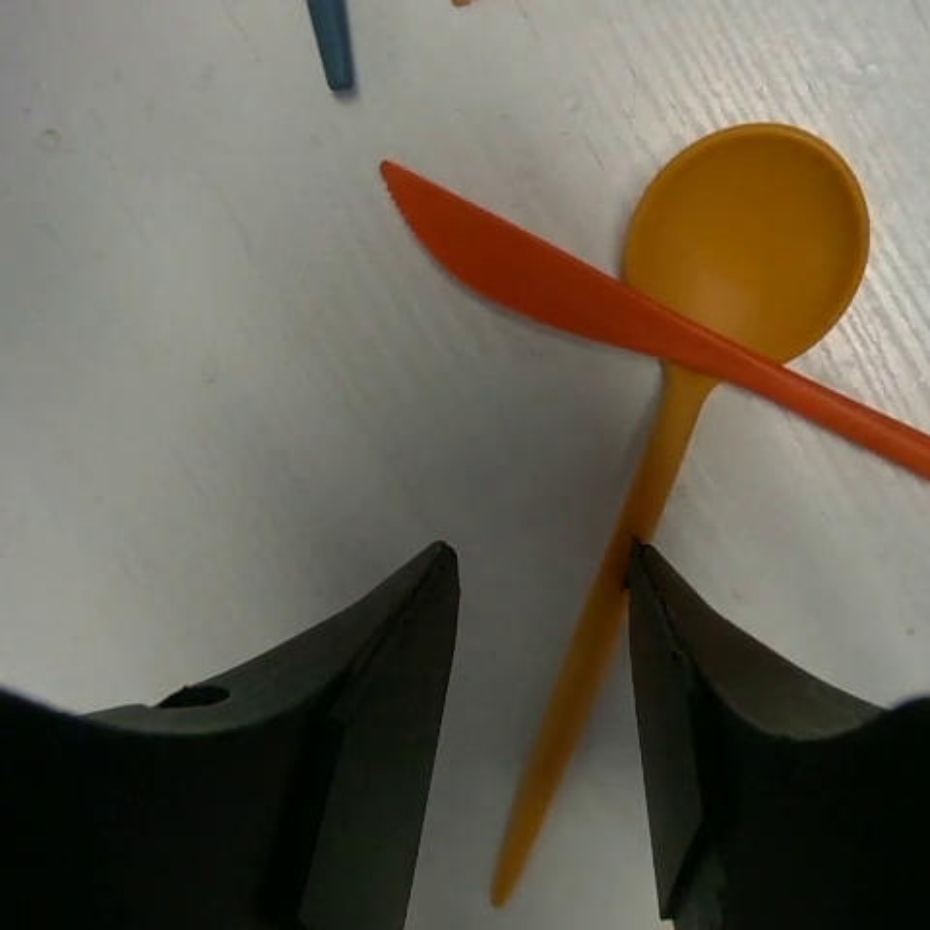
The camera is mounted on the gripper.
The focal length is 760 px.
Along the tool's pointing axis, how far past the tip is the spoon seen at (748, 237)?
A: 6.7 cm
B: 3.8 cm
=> B
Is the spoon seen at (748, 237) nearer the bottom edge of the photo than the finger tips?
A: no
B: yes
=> A
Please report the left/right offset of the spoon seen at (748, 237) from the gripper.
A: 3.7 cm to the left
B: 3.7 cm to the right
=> B
